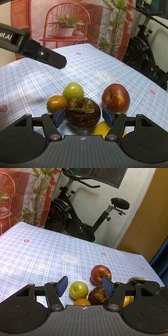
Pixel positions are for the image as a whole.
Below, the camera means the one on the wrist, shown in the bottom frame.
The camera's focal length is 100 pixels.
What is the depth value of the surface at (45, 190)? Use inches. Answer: 28.4 inches.
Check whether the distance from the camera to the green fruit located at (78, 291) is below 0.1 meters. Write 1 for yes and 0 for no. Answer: 0
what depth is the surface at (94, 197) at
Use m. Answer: 1.079 meters.
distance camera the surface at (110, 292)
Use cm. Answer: 9.9 centimeters.
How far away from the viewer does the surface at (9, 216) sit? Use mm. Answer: 552 millimeters.
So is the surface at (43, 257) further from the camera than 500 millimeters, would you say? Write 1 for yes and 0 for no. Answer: 0
